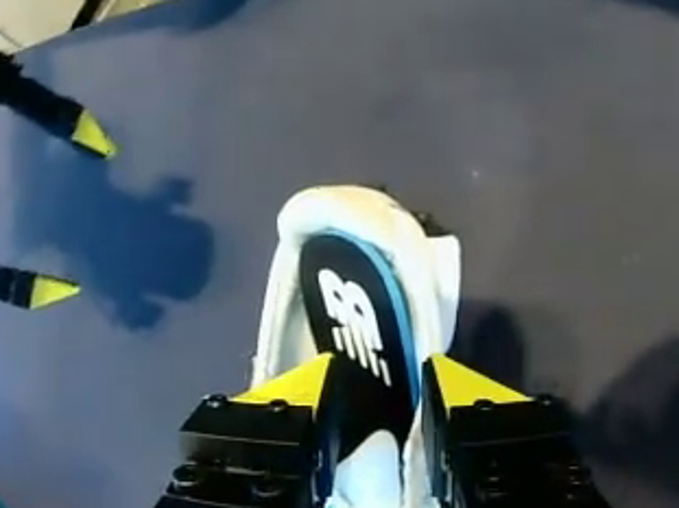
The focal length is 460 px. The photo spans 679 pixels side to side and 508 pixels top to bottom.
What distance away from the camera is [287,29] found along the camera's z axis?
38.3 cm

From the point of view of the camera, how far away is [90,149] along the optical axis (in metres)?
0.260

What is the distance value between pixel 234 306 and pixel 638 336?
274mm

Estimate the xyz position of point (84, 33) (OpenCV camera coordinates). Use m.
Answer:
(-0.367, -0.288, 0.520)

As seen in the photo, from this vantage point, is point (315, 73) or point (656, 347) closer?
point (656, 347)

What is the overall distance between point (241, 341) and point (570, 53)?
0.322 meters

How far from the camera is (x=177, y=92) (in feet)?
1.350

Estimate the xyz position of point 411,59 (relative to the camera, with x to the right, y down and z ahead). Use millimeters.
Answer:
(55, -149, 331)

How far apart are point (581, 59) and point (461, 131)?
0.360 feet

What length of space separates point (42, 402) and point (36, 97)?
12.91 inches

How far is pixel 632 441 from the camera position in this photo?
22.3 cm

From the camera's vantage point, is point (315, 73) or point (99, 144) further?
point (315, 73)

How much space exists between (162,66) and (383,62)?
245 mm

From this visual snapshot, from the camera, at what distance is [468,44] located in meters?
0.317

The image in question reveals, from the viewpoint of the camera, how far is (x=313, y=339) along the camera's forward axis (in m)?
0.242

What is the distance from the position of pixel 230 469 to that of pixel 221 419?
0.015 meters

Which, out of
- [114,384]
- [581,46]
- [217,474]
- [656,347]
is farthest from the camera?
[114,384]

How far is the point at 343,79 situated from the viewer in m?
0.348

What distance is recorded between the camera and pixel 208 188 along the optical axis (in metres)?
0.369

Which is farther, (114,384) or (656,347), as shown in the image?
(114,384)

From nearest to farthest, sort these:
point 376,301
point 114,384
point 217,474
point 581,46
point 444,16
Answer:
point 217,474 → point 376,301 → point 581,46 → point 444,16 → point 114,384

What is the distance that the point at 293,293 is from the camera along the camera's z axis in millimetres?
232

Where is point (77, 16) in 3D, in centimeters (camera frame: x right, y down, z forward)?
(-139.4, -114.5, 186.9)
